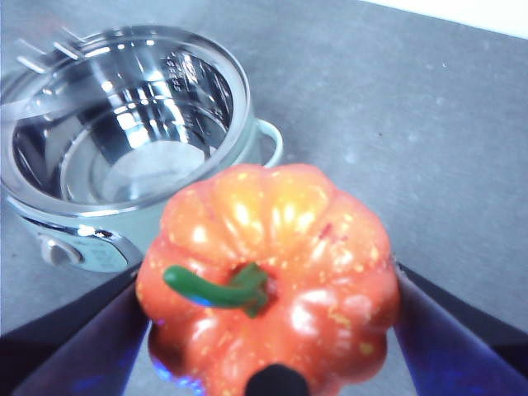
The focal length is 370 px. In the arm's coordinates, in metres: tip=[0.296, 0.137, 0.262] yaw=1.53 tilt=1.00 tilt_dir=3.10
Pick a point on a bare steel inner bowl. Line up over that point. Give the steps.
Bare steel inner bowl: at (124, 141)
Where the gripper would land: (270, 268)
Gap right in the picture ≈ -0.180 m
Gap up in the picture ≈ 0.268 m
Picture right, in the arm's axes = (cos(yaw), sin(yaw)) = (cos(1.53), sin(1.53)) = (0.041, 0.999)
Picture up, in the arm's axes = (-sin(yaw), cos(yaw)) = (-0.999, 0.041)
Move = gap right * picture right + gap up * picture up = -0.180 * (0.041, 0.999) + 0.268 * (-0.999, 0.041) = (-0.275, -0.169) m
Goal = tip + move = (0.296, 0.137) + (-0.275, -0.169) = (0.021, -0.032) m
Distance to move = sqrt((-0.275)^2 + (-0.169)^2) = 0.323 m
Lined up to begin with (within 0.02 m)? 0.323 >= 0.02, so no
